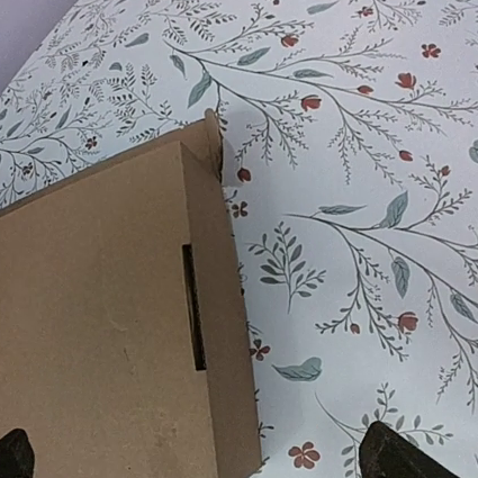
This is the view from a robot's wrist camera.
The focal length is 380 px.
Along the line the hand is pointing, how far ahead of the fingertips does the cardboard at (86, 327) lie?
0.099 m.
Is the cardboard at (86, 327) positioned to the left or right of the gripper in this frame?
Left.
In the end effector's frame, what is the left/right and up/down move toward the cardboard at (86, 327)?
0.057 m left, 0.030 m down.
